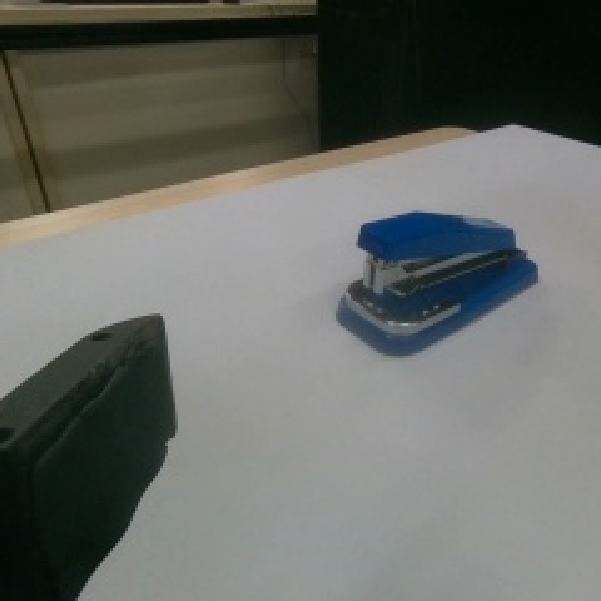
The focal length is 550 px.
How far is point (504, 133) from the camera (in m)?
0.661
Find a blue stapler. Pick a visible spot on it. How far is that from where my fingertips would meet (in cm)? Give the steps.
Where the fingertips would meet: at (414, 336), depth ≈ 11.4 cm
Blue stapler: at (446, 269), depth ≈ 31.0 cm
Forward = object depth - fingertip depth = 31.0 - 11.4 = 19.6 cm
Right of the fingertips ≈ 3.5 cm
Down from the fingertips ≈ -2.6 cm
Straight-line distance = √(forward² + right² + down²) = √(19.6² + 3.5² + (-2.6)²) = 20.1 cm
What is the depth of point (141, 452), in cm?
7.8
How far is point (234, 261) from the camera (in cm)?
36.5
